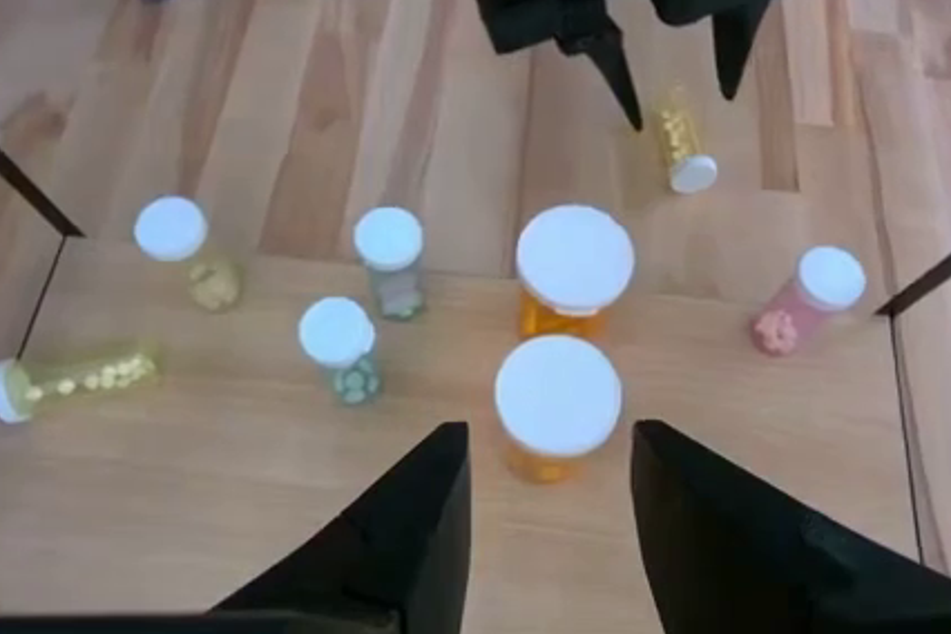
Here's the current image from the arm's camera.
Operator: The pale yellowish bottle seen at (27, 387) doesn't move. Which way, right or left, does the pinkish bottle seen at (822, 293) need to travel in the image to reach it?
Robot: Left.
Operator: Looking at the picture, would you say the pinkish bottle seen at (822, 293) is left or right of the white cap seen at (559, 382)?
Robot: Right.
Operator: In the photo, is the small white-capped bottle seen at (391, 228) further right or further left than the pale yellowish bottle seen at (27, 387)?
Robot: Right.
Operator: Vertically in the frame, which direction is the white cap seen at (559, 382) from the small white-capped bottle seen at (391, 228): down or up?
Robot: Down.
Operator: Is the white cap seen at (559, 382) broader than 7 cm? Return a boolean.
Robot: False
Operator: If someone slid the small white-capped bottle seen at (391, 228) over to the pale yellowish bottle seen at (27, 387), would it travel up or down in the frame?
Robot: Down.
